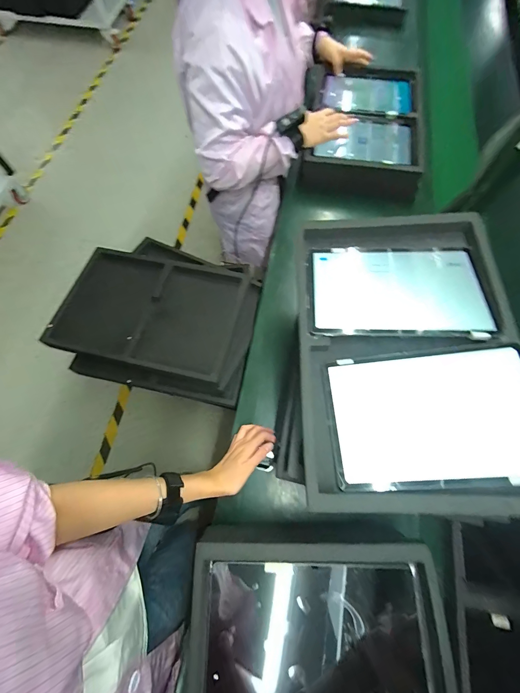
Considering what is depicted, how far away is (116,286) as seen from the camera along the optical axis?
2.401 feet

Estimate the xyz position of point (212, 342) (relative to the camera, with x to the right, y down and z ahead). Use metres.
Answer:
(-0.116, -0.010, 0.705)

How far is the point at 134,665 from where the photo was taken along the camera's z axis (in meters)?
0.346

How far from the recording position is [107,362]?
2.179ft

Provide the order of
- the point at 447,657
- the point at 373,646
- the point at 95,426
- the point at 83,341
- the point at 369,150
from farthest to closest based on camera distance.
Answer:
the point at 95,426 → the point at 369,150 → the point at 83,341 → the point at 373,646 → the point at 447,657

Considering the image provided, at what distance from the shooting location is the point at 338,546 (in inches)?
14.40

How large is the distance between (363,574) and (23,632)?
529mm

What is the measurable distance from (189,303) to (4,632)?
62.2cm

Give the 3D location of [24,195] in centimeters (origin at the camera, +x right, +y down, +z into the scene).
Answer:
(-147.1, -94.1, 179.0)

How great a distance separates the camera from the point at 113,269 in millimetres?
755

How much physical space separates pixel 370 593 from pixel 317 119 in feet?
3.376

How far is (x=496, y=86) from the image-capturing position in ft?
5.139

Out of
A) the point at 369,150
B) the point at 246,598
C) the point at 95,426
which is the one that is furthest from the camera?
the point at 95,426

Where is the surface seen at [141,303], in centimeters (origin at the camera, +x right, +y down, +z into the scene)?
(-29.4, -10.7, 71.3)

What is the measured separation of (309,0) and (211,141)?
112.2cm

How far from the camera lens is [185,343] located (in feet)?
2.304

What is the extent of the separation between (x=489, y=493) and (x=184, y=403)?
3.936ft

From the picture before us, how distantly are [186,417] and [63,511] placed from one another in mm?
1030

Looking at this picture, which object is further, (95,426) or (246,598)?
(95,426)

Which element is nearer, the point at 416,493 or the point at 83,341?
the point at 416,493

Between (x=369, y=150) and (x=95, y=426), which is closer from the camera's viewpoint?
(x=369, y=150)

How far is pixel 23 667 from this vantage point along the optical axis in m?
0.178

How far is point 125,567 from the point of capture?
0.401 m
